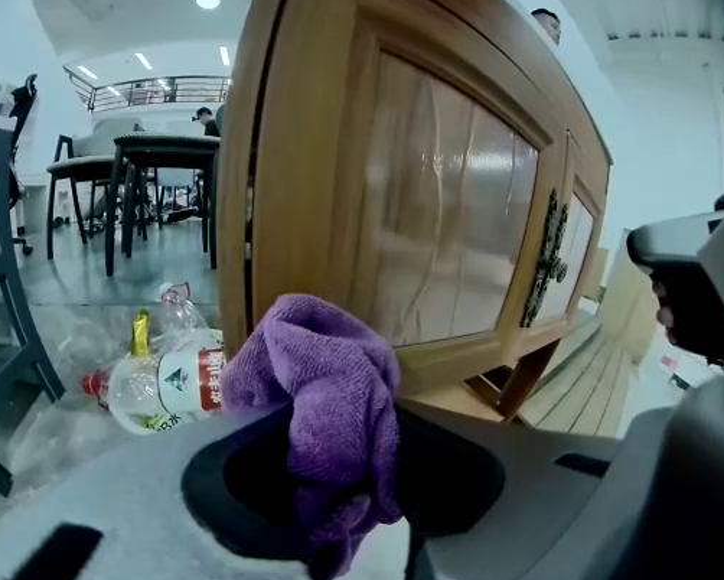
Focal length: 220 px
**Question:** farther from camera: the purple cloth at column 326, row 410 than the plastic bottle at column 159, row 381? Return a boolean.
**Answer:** false

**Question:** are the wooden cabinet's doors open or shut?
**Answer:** The cabinet doors are shut.

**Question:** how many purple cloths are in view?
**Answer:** There is one purple cloth.

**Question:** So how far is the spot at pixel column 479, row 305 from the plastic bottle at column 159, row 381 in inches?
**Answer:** Straight line: 14.4in.

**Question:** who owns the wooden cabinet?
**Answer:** can't tell from the photo

